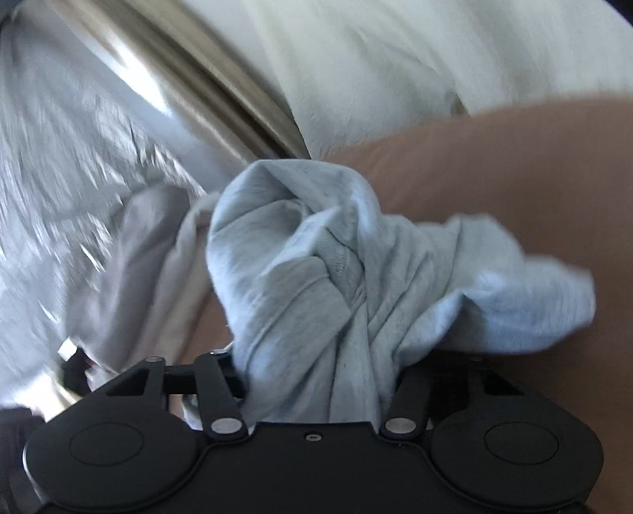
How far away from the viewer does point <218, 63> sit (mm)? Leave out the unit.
692
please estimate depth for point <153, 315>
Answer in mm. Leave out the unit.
301
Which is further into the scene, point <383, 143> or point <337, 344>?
point <383, 143>
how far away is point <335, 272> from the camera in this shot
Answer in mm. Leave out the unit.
102
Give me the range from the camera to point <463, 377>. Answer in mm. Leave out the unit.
76
